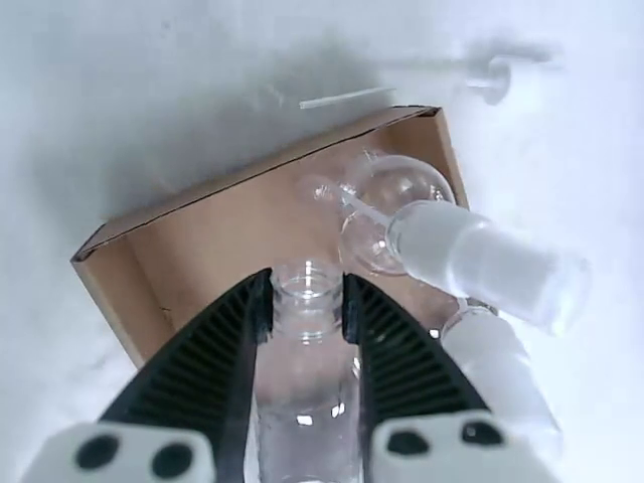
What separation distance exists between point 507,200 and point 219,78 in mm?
167

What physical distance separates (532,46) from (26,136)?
0.25 metres

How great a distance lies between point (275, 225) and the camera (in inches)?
9.07

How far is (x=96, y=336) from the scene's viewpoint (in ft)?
0.73

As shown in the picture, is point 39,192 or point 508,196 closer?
point 39,192

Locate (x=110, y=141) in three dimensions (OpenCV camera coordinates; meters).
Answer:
(-0.099, -0.045, 0.205)

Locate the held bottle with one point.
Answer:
(304, 377)

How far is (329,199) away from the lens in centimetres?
23.1

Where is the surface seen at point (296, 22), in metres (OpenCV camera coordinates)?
(-0.015, -0.101, 0.211)

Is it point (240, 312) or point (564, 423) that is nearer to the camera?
point (240, 312)

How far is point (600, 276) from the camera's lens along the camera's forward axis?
283 mm

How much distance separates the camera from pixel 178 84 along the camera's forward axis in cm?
20.6

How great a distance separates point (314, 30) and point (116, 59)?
89mm

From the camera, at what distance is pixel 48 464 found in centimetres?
6.9

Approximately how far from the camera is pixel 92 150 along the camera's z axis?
204 mm

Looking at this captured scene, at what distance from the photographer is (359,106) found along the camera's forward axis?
22.6 cm

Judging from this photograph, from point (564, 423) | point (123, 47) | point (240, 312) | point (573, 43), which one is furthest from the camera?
point (564, 423)

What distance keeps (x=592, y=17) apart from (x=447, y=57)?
3.41 inches
